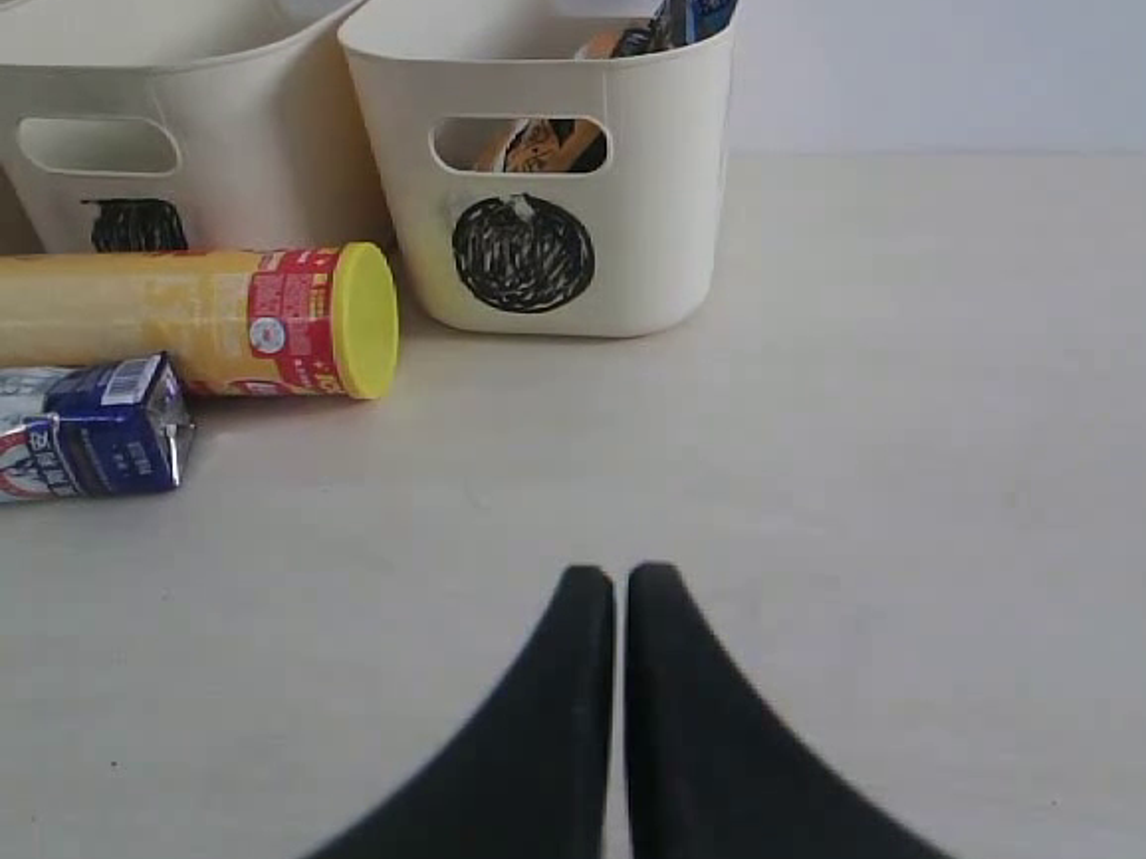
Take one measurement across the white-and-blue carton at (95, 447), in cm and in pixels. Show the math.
Actual size ≈ 5.2 cm
Edges: (90, 368), (99, 497)
Apparent size = √((99 − 90)² + (497 − 368)²) = 129 px
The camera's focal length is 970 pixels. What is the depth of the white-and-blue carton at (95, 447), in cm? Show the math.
Distance = focal length × actual size / apparent size = 970 × 5.2 / 129 = 39.1 cm
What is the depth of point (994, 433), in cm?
41.4
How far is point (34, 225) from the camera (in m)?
0.485
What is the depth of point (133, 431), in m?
0.385
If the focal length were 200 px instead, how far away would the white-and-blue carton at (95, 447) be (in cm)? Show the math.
Distance = focal length × actual size / apparent size = 200 × 5.2 / 129 = 8.1 cm
